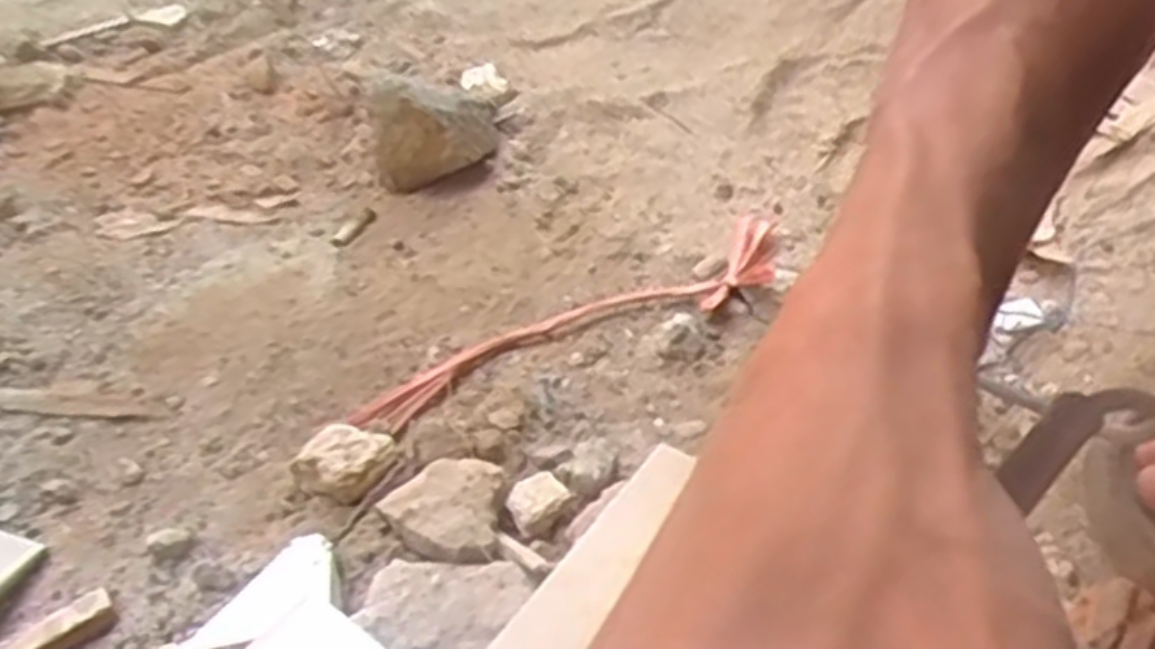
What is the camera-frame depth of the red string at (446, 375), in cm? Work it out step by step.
Edge pixels: (354, 426), (775, 228)
Physical size across the view ≈ 22.7 cm
Size in the image = sqrt((775 - 354)^2 + (426 - 228)^2) = 465 px
Focal length ≈ 1060 px
Distance from the camera = focal length * physical size / size in the image = 1060 * 22.7 / 465 = 51.7 cm
